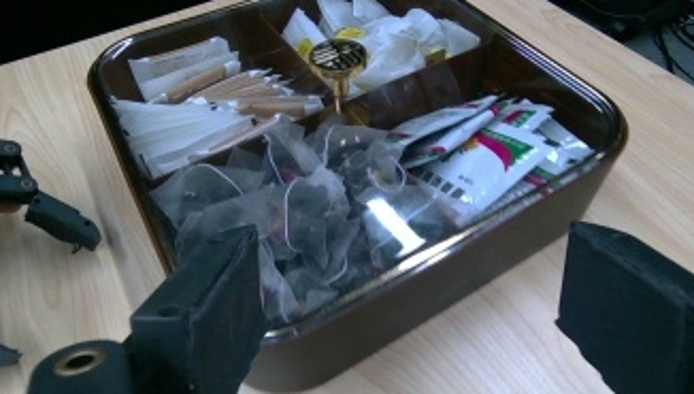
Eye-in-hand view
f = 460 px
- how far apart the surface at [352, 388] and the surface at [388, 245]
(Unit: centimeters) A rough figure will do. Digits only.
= 7
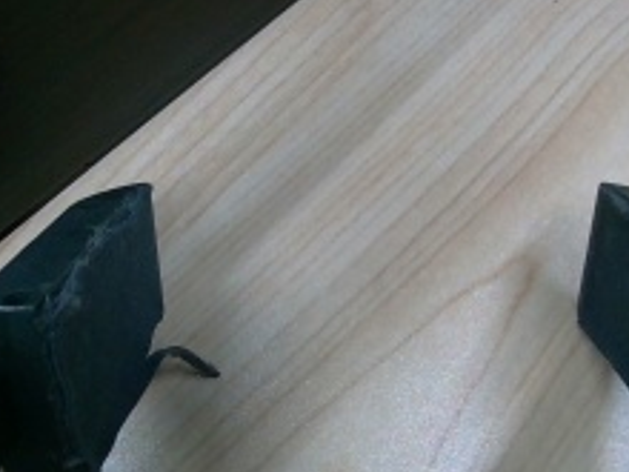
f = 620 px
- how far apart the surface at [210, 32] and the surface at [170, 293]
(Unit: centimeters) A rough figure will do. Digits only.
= 5
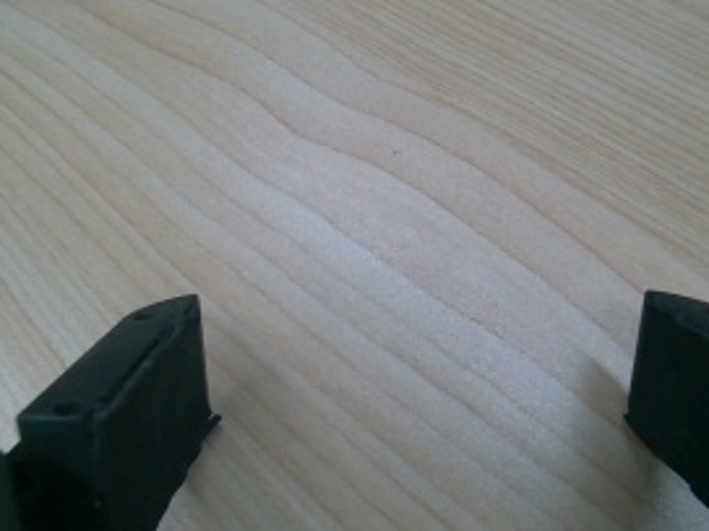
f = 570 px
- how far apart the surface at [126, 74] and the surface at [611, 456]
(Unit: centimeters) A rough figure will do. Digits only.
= 14
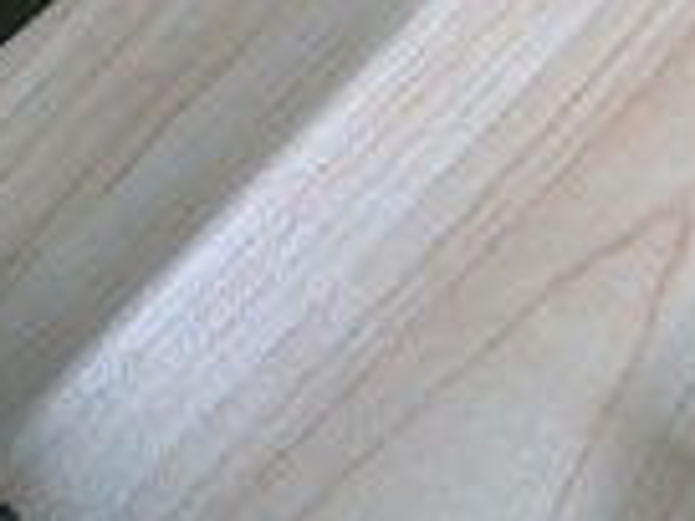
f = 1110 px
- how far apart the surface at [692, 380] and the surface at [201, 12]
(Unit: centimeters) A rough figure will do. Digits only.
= 7
